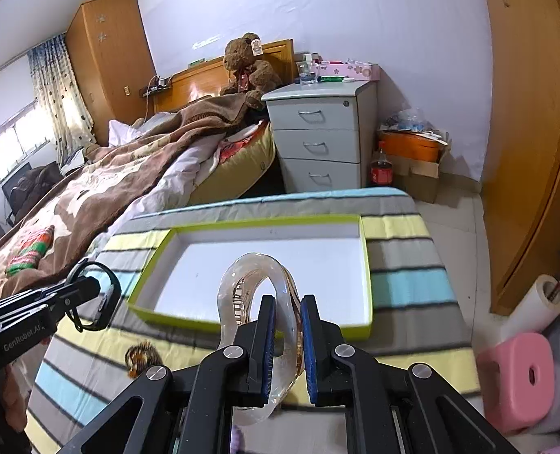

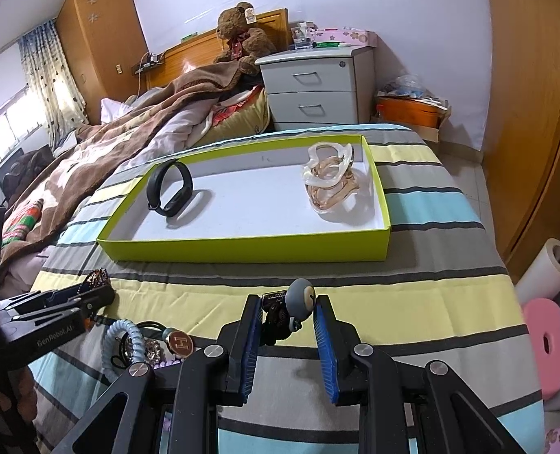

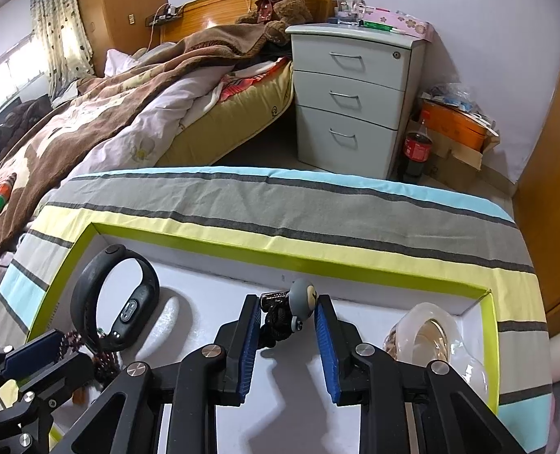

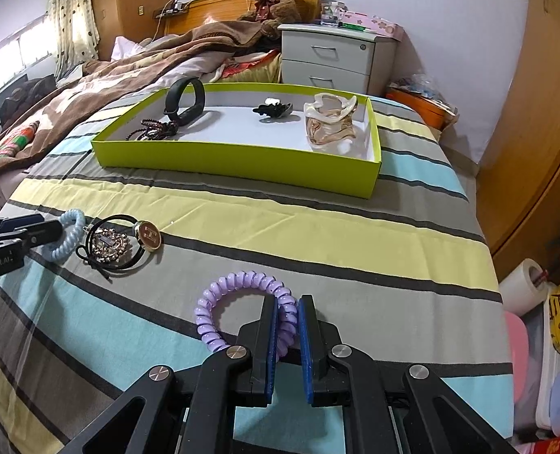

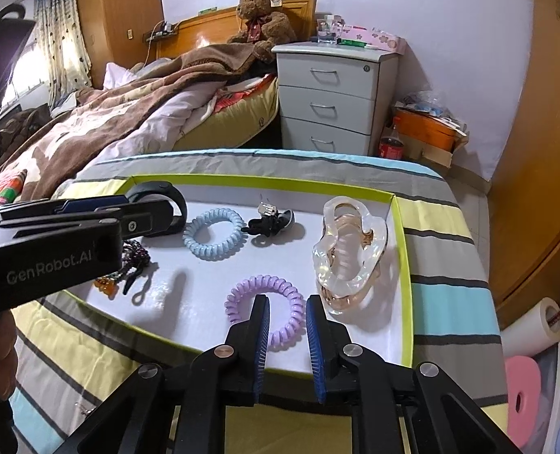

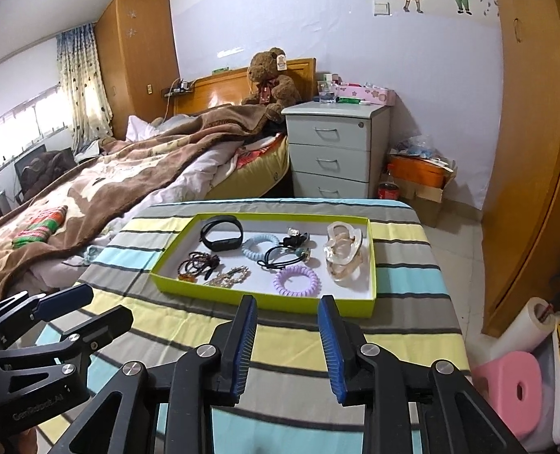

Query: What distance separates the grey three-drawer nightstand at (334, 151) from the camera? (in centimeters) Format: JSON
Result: {"estimate_cm": 102.3}
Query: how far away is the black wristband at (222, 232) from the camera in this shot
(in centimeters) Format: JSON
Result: {"estimate_cm": 41.0}
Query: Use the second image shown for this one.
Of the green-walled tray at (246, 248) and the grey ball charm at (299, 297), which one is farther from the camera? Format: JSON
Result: {"estimate": "green-walled tray"}
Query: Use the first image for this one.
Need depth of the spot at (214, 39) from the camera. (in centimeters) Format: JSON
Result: {"estimate_cm": 136.6}
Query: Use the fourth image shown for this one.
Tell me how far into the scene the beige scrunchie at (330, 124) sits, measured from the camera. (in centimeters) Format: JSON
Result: {"estimate_cm": 19.2}
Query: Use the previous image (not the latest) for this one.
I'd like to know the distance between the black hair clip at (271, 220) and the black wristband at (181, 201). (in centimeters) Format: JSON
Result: {"estimate_cm": 7.9}
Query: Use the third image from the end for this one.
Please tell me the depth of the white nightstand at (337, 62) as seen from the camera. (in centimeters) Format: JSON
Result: {"estimate_cm": 79.4}
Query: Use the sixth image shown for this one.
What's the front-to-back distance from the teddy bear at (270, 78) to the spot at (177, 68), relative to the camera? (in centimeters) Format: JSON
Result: {"estimate_cm": 76.0}
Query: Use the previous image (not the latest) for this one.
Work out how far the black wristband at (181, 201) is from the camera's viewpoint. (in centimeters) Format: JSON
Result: {"estimate_cm": 20.2}
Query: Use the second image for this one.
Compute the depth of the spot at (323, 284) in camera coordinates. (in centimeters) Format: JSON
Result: {"estimate_cm": 16.9}
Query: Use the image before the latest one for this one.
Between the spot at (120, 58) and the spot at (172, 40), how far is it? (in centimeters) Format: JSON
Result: {"estimate_cm": 44.9}
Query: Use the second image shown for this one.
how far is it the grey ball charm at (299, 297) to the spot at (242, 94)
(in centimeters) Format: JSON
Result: {"estimate_cm": 110.4}
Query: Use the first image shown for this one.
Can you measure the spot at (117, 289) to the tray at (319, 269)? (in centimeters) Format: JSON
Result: {"estimate_cm": 22.1}
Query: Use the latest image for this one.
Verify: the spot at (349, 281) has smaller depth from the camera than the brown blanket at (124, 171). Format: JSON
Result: {"estimate": true}
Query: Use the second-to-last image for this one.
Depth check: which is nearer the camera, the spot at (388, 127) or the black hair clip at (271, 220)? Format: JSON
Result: {"estimate": "black hair clip at (271, 220)"}
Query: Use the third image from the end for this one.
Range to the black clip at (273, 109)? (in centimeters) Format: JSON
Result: {"estimate_cm": 25.4}
